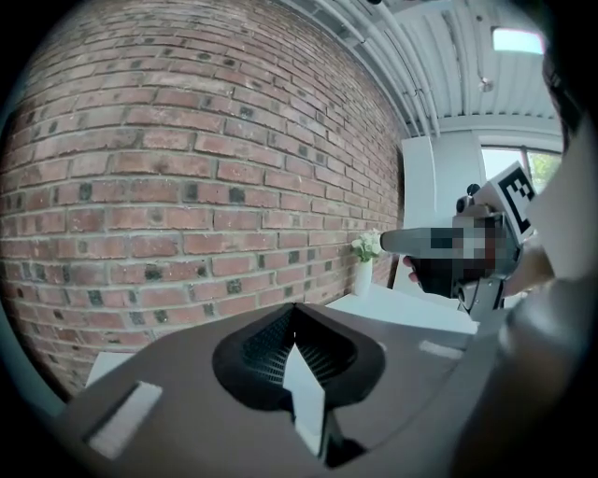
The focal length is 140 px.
i need the depth for the spot at pixel (320, 165)
A: 15.0cm
B: 47.0cm
C: 21.9cm
D: 32.1cm
-> B
I want to know how far the spot at pixel (247, 246) is from the spot at pixel (209, 274).
A: 5.3cm
B: 11.6cm
-> B
Measured from the camera, is the spot at pixel (209, 274) farther than the spot at pixel (415, 260)?
A: No
B: Yes
-> B
From this vantage point, how far off is the spot at pixel (210, 169)?
A: 27.0cm
B: 17.8cm
-> A
Report the depth value at the spot at pixel (247, 246).
A: 7.9cm
B: 3.8cm
C: 16.6cm
D: 34.7cm
-> D
